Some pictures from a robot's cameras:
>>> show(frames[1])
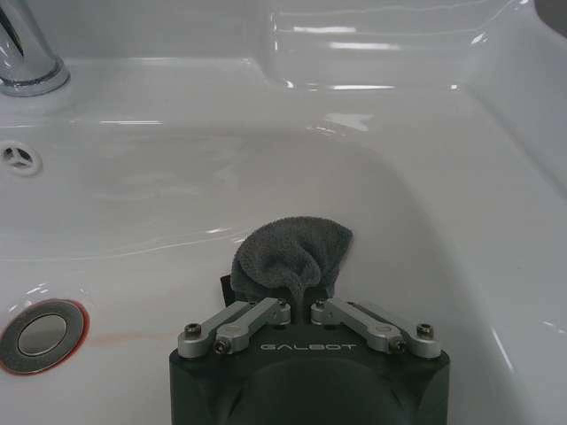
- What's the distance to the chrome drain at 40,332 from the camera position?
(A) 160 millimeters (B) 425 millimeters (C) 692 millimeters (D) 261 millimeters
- (D)
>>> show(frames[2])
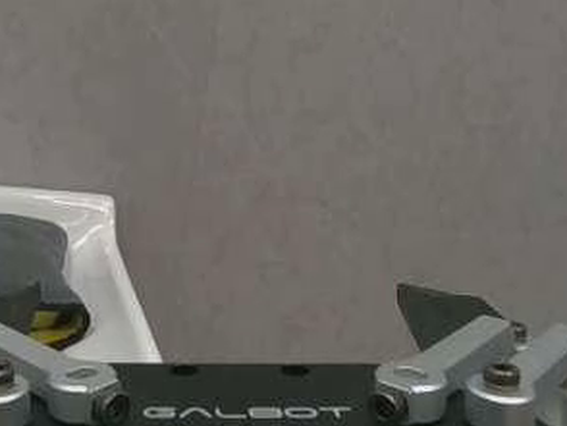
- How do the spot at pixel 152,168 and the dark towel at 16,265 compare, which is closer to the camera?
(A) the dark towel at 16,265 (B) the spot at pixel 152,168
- (A)
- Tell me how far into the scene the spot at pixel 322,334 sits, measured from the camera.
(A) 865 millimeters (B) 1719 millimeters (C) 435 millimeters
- (A)
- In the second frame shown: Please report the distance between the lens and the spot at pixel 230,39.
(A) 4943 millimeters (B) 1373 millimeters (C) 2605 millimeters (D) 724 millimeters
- (D)
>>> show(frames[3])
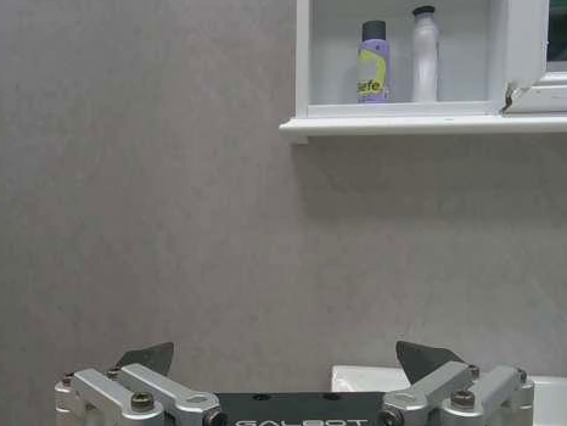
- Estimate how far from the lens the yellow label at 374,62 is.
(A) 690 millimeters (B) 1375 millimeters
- (A)
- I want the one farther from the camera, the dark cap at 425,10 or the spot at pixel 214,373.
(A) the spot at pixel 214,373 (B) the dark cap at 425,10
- (A)
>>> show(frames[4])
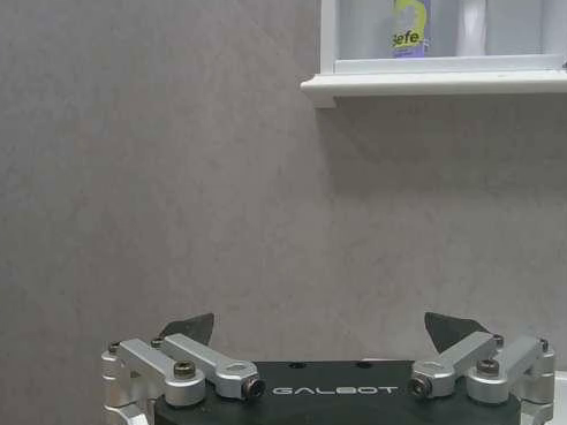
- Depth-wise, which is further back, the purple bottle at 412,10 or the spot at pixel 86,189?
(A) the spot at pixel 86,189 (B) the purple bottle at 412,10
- (A)
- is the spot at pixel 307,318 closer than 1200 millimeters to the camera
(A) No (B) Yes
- (B)
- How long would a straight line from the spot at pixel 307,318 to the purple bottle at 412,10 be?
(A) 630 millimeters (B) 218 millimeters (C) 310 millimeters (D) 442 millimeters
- (D)
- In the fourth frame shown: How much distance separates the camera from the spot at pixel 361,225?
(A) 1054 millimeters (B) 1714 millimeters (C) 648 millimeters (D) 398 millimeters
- (C)
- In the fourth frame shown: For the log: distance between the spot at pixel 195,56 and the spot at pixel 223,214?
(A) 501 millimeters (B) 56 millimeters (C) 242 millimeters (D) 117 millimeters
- (C)
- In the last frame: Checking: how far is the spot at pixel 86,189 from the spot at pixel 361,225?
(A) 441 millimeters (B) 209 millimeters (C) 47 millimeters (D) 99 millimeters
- (A)
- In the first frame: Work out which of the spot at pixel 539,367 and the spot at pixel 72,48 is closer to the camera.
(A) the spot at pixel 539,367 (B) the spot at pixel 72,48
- (A)
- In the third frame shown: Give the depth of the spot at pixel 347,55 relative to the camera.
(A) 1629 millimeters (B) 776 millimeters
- (B)
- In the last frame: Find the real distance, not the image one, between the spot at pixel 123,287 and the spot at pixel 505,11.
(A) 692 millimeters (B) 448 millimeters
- (A)
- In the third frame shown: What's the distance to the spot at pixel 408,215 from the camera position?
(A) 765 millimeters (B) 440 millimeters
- (A)
